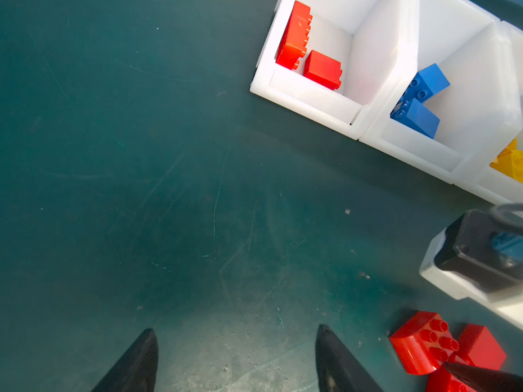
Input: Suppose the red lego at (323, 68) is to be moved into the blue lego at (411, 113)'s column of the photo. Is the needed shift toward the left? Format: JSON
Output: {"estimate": "no"}
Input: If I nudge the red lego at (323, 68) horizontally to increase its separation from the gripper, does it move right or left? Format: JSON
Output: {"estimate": "right"}
